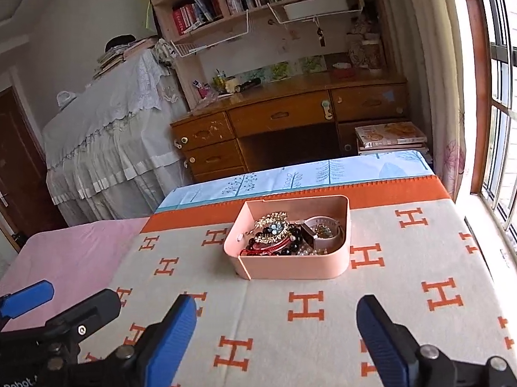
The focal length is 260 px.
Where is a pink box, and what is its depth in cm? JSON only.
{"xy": [326, 266], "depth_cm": 32.6}
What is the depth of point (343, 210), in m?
0.404
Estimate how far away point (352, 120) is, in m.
1.070
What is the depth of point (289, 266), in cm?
34.1
